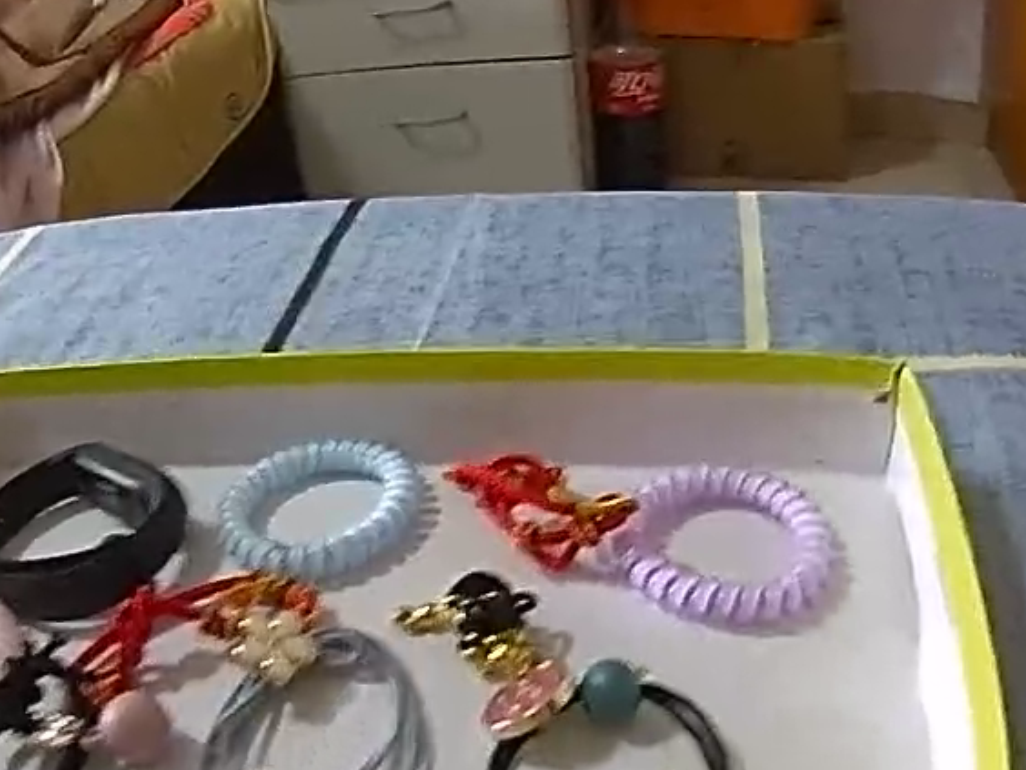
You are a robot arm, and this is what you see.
Question: The purple coil seen at x=677, y=494: how wide? [centimeters]
Answer: 5.1 cm

Question: I'm trying to tell which is farther from the camera, the purple coil seen at x=677, y=494 or the tray seen at x=859, y=725.
Answer: the purple coil

